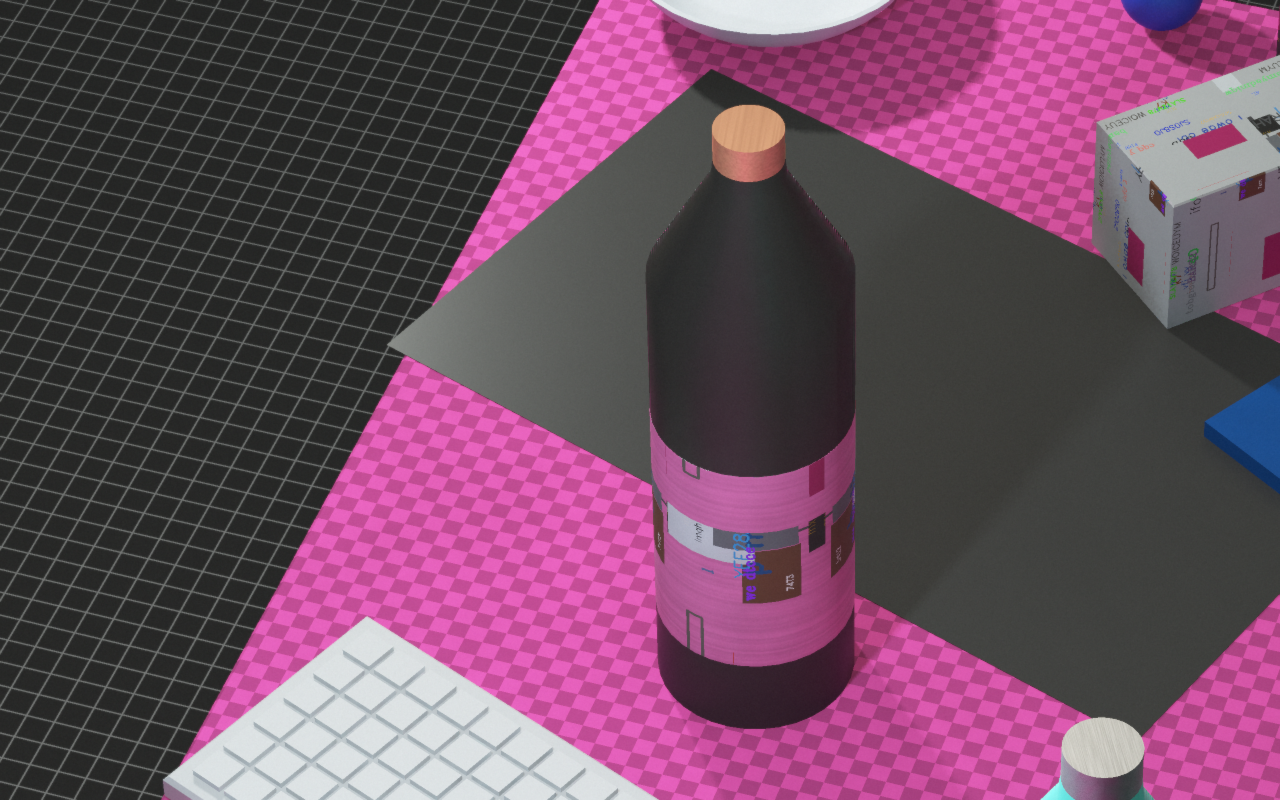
Question: If I'm looking through this camera, how far away is the bottle at x=752, y=439 in feet? Digits only.
Answer: 8

Question: Depth comparison between the spot at x=314, y=746 and the spot at x=1263, y=5: which is farther?
Answer: spot at x=1263, y=5

Question: How far is the spot at x=410, y=727 from where the picture was taken in feet? Digits only.
Answer: 8

Question: From where this photo was taken, how far away is the spot at x=441, y=248 in feet? Digits only.
Answer: 13

Question: I need to know which is nearer the camera, the spot at x=175, y=119 or the spot at x=702, y=657.
Answer: spot at x=702, y=657

Question: Say the depth of the spot at x=1115, y=697. (in feet) Digits only.
Answer: 8

